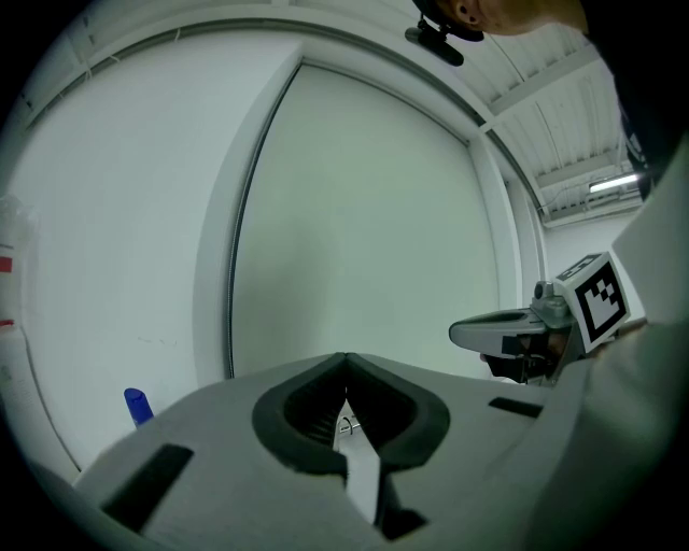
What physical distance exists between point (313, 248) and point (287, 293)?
0.157 m

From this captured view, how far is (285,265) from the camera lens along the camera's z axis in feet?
1.488

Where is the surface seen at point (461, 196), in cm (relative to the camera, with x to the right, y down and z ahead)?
(76.6, -50.4, 86.8)

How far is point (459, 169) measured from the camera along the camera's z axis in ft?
3.032

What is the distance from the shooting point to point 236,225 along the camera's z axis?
1.350ft

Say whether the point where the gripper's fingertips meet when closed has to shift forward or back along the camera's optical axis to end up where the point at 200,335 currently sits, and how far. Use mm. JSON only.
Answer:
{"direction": "forward", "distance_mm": 149}

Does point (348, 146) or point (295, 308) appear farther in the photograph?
point (348, 146)

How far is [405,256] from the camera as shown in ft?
2.036

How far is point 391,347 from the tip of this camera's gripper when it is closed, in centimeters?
52.1

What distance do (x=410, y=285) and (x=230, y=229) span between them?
2.119ft

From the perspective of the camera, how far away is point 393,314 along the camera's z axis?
1.875 feet

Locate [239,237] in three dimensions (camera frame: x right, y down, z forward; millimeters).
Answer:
(-299, -103, 412)

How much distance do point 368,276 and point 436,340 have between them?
459 mm

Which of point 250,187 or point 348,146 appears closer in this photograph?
point 250,187

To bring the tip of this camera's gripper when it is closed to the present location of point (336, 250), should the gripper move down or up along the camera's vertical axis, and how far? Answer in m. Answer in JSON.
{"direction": "up", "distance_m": 0.127}

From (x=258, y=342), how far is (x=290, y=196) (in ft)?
1.482

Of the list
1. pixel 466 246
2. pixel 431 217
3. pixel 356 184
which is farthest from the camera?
pixel 466 246

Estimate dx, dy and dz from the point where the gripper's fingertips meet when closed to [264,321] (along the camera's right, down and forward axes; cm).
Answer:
(-22.9, 8.0, 30.3)

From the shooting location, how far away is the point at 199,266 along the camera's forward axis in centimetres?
26.2

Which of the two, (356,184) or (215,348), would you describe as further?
(356,184)

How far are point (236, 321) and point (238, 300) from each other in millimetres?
56

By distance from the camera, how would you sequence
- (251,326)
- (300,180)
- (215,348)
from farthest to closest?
1. (300,180)
2. (251,326)
3. (215,348)

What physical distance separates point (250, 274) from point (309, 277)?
16.9 centimetres

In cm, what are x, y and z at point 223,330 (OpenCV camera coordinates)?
(-32.2, 15.5, 36.2)

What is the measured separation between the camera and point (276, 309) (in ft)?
1.407

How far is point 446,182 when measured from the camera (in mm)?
816

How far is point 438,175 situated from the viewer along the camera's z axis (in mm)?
793
